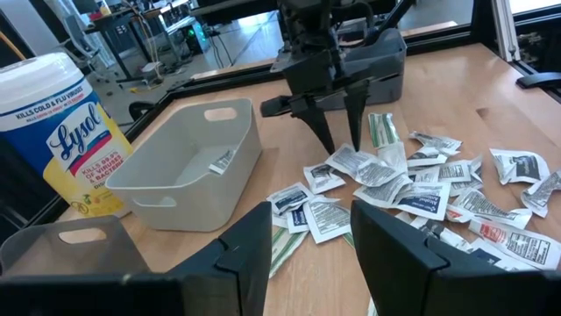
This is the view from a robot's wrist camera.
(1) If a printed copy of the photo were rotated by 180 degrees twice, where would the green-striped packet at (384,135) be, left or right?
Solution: Right.
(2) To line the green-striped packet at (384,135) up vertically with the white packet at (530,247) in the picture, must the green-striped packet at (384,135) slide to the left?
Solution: No.
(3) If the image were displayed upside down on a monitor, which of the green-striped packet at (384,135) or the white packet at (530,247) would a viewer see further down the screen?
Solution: The green-striped packet.
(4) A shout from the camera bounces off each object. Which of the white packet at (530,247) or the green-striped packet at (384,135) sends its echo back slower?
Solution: The green-striped packet.
